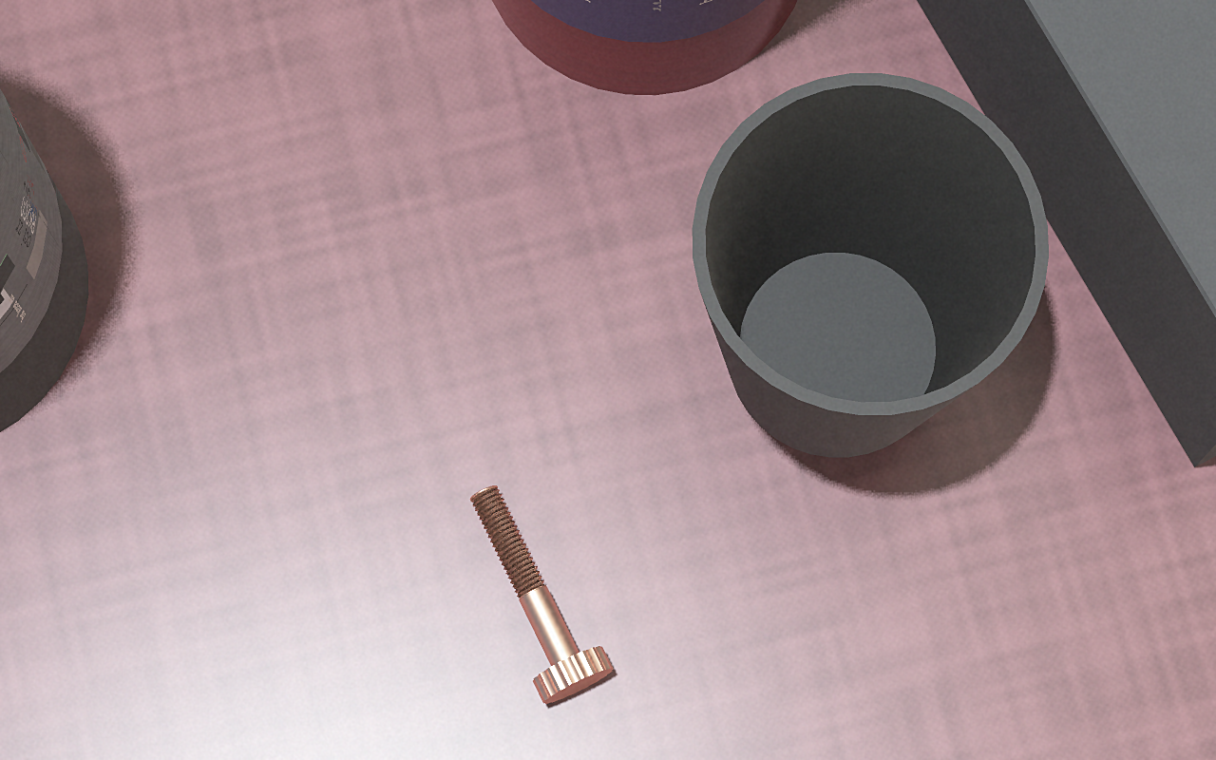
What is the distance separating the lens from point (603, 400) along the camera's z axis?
30.15 inches

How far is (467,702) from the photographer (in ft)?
2.452

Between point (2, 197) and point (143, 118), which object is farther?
point (143, 118)

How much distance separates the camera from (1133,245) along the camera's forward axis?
2.361 feet

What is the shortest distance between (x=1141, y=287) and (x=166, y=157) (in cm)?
25.2

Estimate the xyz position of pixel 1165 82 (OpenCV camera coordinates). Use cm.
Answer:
(13.0, -7.0, 70.1)

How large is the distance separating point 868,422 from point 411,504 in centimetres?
13.7

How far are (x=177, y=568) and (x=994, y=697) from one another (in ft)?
0.680

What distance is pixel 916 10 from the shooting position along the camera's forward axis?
0.791 m

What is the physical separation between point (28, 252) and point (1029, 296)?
23.1 centimetres

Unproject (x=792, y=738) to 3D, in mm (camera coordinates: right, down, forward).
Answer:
(46, 89, 745)

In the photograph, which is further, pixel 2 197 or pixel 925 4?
pixel 925 4

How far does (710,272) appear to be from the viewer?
2.226 feet

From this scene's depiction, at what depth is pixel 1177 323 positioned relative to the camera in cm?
71.7

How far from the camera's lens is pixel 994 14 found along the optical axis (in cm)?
73.4

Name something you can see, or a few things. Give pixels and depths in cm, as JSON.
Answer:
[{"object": "cup", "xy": [865, 257], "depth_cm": 77.1}]

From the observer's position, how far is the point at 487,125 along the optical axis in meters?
0.783
